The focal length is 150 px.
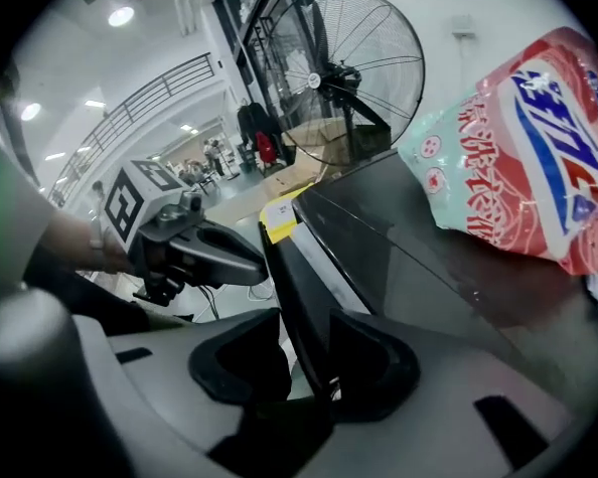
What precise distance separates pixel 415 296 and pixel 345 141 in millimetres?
1266

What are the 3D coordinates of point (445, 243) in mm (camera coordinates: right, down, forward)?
(115, 3, 91)

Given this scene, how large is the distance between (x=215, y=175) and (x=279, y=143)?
2168 millimetres

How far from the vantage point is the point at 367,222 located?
5.31 inches

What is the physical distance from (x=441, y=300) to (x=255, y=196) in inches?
104.47

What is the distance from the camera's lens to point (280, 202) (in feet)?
2.643

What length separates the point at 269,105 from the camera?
2181 millimetres

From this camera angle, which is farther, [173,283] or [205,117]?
[205,117]

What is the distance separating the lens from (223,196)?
304.4 cm

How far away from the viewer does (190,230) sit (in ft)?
0.491

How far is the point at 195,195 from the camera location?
0.162 meters

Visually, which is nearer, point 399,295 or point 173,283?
point 399,295

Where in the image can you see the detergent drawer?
(299,277)

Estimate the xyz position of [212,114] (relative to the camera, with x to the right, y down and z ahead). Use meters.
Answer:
(-2.463, -3.495, 3.237)

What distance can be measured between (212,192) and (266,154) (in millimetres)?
1893

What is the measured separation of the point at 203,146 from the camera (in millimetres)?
3521

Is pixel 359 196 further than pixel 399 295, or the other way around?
pixel 359 196

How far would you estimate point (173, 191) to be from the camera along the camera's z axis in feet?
0.446
